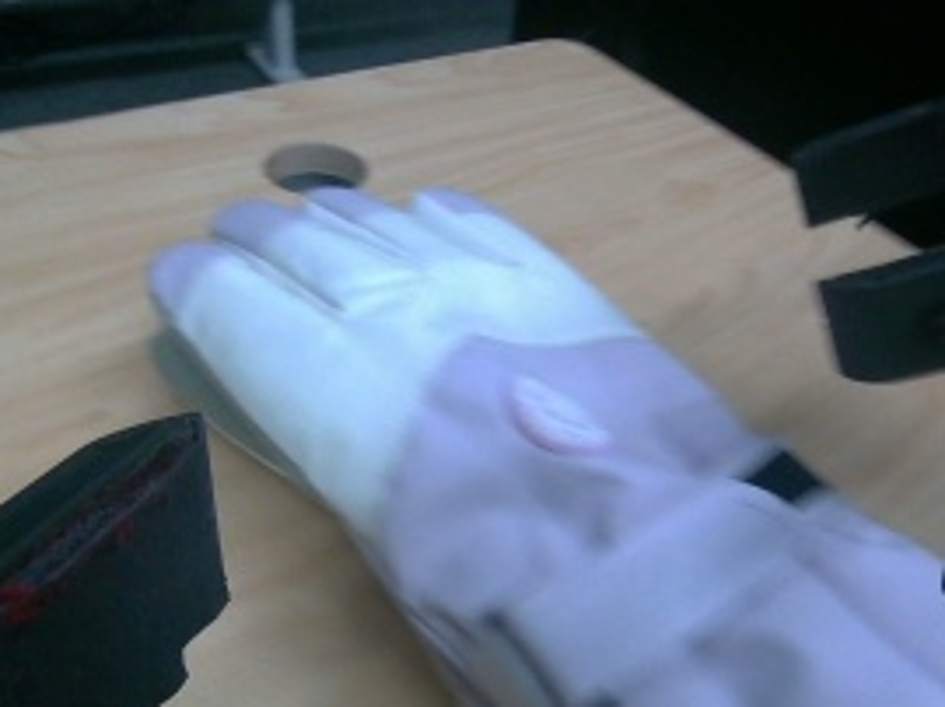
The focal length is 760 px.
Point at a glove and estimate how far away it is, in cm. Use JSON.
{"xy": [726, 673], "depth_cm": 15.1}
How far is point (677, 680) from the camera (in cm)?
14.9
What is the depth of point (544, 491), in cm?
17.4
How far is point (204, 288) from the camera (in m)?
0.216
